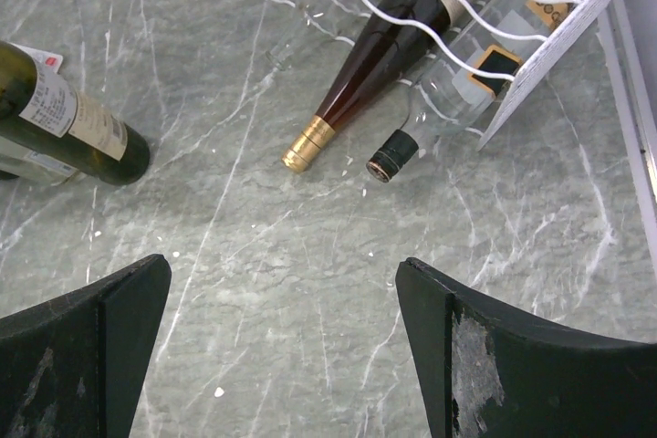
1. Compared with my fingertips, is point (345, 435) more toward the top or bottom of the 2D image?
bottom
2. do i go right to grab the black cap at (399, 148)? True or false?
true
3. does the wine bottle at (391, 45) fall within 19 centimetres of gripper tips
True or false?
false
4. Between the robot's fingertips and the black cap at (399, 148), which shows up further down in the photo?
the robot's fingertips
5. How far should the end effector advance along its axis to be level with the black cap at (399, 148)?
~8.3 inches
